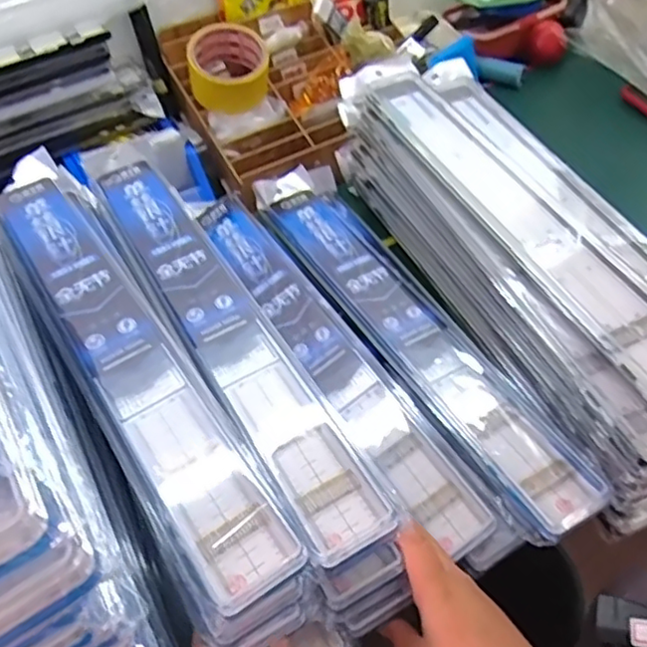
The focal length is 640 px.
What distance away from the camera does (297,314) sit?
1.897ft

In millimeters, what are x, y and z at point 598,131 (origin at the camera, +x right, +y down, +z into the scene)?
(349, -243, 806)

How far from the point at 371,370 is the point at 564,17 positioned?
0.656 meters

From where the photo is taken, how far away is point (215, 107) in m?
0.717

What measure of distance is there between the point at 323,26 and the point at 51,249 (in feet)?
1.474

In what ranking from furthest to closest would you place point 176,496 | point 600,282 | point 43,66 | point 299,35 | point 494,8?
point 494,8
point 299,35
point 43,66
point 600,282
point 176,496

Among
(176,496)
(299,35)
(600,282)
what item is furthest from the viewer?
(299,35)

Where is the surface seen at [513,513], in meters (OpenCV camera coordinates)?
(0.132, 0.132, 0.441)

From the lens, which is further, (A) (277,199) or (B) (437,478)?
(A) (277,199)

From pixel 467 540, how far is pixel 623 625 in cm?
10.8

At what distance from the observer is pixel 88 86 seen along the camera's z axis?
69.1 centimetres

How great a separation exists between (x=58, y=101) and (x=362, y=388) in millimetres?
457

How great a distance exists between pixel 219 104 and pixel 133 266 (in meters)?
0.277

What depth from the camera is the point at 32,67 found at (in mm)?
662

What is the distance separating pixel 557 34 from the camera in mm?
836

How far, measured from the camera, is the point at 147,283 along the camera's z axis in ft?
1.676

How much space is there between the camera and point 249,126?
719mm

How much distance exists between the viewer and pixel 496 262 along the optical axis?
500mm

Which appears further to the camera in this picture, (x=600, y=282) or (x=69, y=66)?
(x=69, y=66)

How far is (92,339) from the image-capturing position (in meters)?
0.444

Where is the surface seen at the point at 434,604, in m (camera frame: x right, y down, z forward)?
(0.065, 0.165, 0.373)

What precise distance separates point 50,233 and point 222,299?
0.167 m

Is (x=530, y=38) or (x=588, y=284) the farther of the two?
(x=530, y=38)
